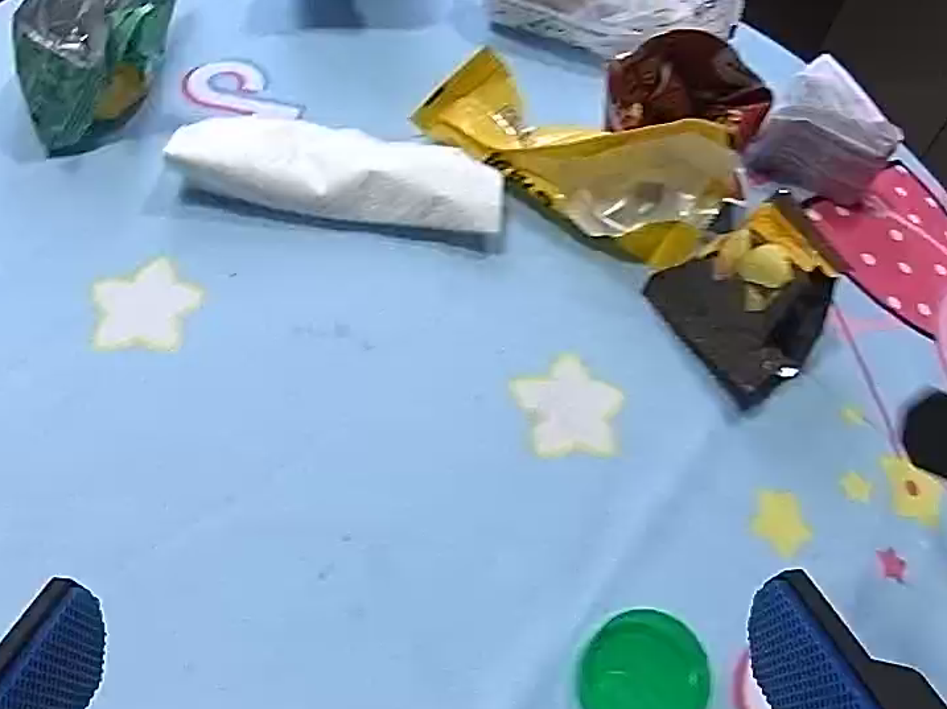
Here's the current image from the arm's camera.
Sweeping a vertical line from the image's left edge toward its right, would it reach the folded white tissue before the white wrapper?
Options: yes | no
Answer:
yes
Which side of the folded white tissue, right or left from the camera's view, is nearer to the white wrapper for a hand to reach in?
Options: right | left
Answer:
right
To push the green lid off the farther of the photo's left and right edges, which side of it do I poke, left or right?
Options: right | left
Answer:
right
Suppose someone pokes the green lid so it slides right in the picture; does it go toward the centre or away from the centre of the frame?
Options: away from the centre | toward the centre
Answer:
away from the centre
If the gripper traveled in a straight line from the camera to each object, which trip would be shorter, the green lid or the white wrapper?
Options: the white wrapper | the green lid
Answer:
the green lid
